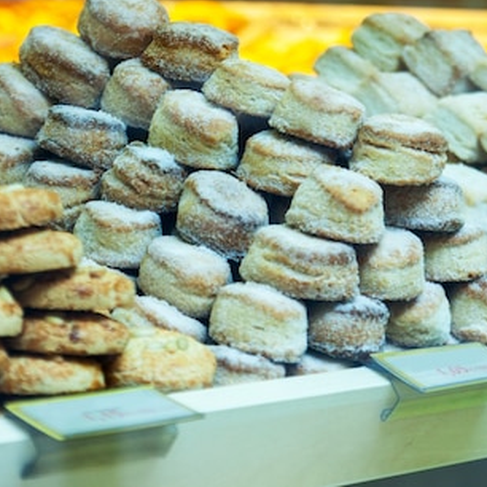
<question>How much does the pastry with sugar coating at (301, 264) measure along its longest side in centimeters?</question>
<answer>approx. 5.6 cm</answer>
<question>The white price card at (101, 412) — how long is it in centimeters?</question>
<answer>approx. 8.0 cm</answer>
